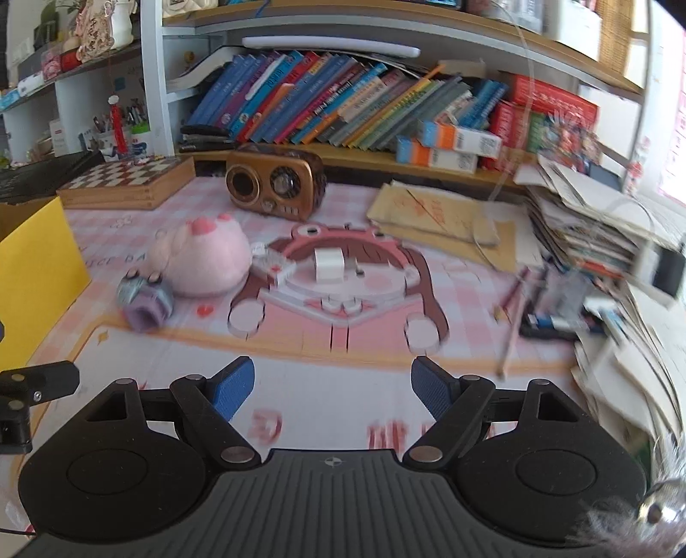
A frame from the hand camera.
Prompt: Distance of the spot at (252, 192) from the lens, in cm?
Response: 42.0 centimeters

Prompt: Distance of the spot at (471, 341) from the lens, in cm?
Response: 27.6 centimeters

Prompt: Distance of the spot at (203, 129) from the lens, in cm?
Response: 55.9 centimeters

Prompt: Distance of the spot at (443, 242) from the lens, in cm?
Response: 39.5 centimeters

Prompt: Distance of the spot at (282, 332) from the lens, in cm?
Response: 27.9 centimeters

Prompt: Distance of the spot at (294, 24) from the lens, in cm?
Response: 47.8 centimeters

